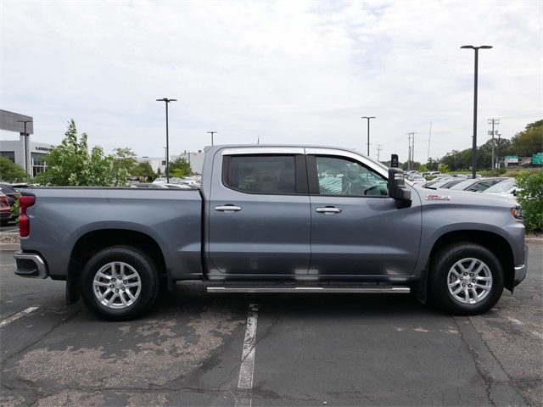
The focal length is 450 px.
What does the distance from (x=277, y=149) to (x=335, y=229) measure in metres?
1.13

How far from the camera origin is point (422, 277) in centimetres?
502

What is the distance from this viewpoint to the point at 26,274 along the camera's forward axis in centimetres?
490

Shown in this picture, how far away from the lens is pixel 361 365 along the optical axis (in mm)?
3893

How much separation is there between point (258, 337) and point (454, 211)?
8.32 feet

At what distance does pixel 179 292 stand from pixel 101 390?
2.83 m

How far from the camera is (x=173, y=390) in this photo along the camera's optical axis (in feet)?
11.4

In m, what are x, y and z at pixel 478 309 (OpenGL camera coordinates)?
(2.33, -1.20, -5.07)

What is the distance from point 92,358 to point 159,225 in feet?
4.77

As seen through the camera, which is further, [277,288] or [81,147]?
[81,147]

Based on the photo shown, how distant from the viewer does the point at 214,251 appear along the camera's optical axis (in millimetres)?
4883

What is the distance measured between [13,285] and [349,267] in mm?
5095

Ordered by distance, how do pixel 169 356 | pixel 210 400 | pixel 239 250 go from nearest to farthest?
pixel 210 400
pixel 169 356
pixel 239 250

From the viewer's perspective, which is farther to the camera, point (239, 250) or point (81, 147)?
point (81, 147)

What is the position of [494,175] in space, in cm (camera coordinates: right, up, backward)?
(3289, 420, -6675)

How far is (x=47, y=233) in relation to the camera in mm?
4871

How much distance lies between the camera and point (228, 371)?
3.78 metres

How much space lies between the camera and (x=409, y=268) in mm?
4980

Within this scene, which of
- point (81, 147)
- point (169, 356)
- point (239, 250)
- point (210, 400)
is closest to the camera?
point (210, 400)

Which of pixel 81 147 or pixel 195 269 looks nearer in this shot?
pixel 195 269

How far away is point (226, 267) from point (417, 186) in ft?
7.83

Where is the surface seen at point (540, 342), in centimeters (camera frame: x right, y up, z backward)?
(262, -135, -441)

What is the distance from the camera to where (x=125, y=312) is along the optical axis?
4.92 metres
